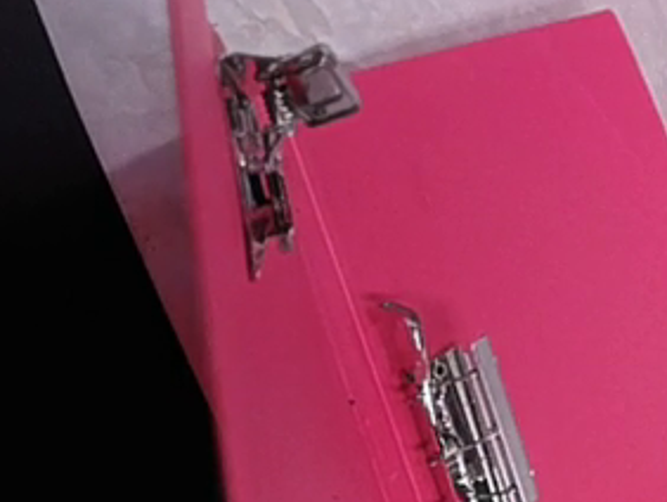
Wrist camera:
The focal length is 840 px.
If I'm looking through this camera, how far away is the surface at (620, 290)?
approx. 39.1 cm
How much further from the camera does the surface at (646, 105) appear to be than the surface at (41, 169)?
approx. 22.8 cm
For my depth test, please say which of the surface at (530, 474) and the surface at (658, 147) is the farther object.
the surface at (658, 147)
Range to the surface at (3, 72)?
approx. 21.2 cm
